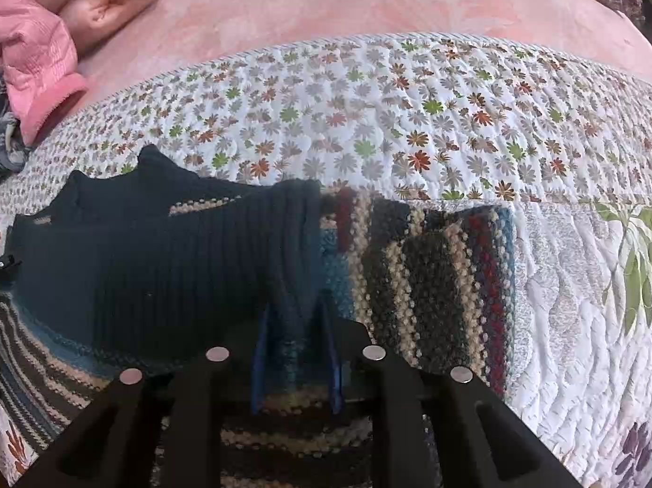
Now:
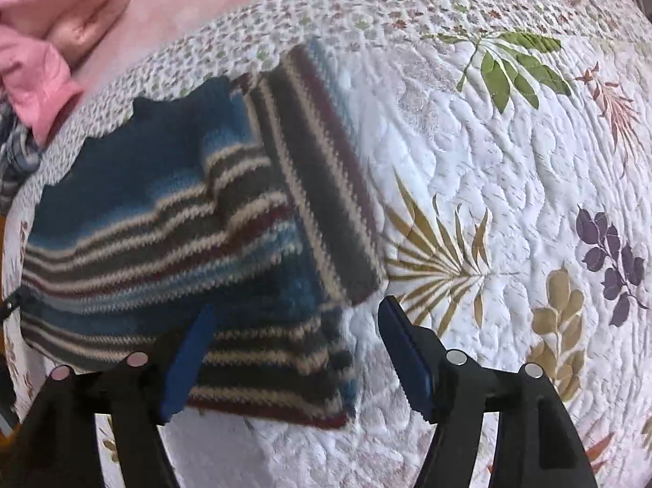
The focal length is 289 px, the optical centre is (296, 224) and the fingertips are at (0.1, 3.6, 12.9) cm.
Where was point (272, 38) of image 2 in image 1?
[380, 118]
